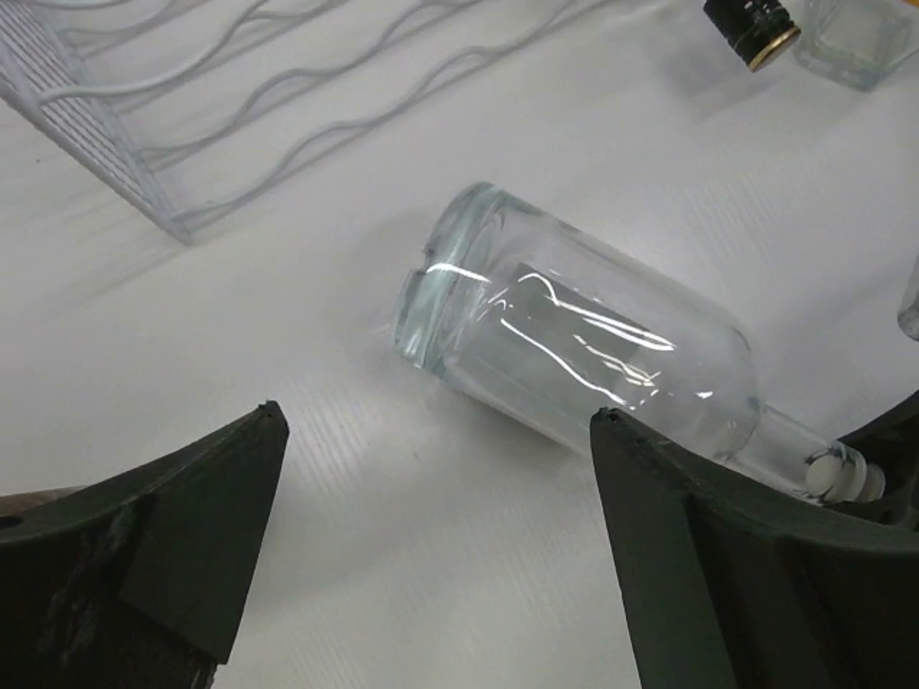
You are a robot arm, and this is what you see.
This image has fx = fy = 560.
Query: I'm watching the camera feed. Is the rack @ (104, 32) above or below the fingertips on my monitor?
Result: The rack @ (104, 32) appears above the fingertips in the image.
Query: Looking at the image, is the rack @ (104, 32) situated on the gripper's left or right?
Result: Left, judging by the image.
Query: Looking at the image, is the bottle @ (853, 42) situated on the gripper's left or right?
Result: Right, judging by the image.
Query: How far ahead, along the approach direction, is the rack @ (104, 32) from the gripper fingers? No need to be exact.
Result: Close to 10 inches.
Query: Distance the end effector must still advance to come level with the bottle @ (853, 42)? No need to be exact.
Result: The bottle @ (853, 42) is 11 inches ahead.
